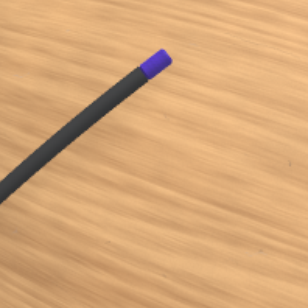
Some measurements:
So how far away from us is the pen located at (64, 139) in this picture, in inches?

8.5in

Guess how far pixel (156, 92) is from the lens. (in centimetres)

21.6cm

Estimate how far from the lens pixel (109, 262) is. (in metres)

0.205m

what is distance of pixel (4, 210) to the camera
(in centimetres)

22.8cm

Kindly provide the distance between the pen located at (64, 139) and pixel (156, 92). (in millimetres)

46mm

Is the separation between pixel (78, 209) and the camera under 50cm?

Yes

